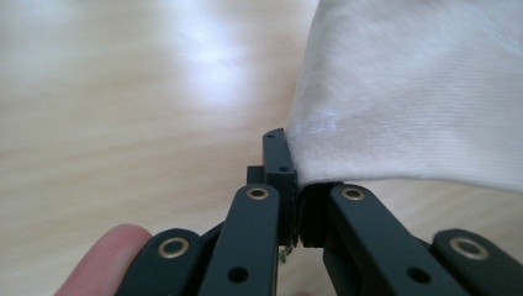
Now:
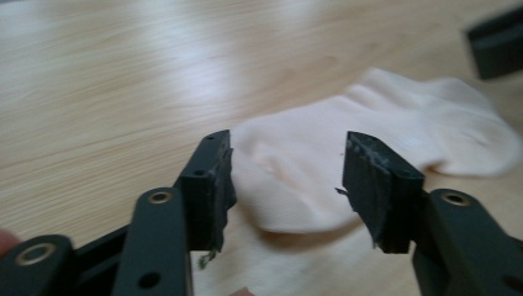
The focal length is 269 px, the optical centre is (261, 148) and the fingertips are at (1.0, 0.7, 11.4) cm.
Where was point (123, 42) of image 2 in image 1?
[144, 40]
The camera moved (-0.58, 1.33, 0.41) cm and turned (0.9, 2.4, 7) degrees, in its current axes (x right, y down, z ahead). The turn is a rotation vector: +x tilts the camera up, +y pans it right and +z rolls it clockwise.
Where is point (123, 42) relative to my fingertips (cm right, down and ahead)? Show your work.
Match in image 1: (144, 40)
Lens distortion: small
Corrected for the turn = (144, 40) rotated by (-0.9, -2.4, -7) degrees = (119, 59)
Disparity in y = 59 − 42 = 17 px
Pixels from centre = 59 − 148 = -89 px
Depth = (focal length × move down − pixels from centre × move ahead) / disparity = (269 × 1.33 − (-89) × 0.41) / 17 = (357.77 − (-36.49)) / 17 = 394.26 / 17 = 23.2 cm
Right of the camera = (x − centre x) × depth / focal length = (123 − 261) × 23.2 / 269 = -11.9 cm
Down from the camera = (y − centre y) × depth / focal length = (42 − 148) × 23.2 / 269 = -9.1 cm
Offset = (right, down, depth) − fingertips = (-11.9, -9.1, 23.2) − (1.0, 0.7, 11.4) = (-12.9, -9.8, 11.8) cm
Between the fingers? no
